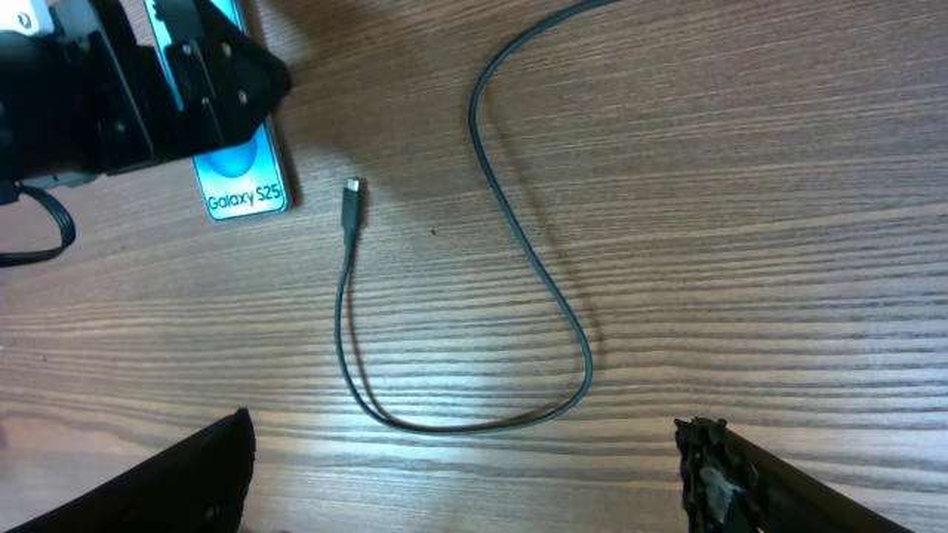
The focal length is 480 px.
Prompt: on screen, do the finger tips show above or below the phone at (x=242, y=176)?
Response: below

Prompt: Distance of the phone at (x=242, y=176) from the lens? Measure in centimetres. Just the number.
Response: 29.8

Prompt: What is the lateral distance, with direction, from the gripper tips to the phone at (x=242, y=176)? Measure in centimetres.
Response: left by 14.3

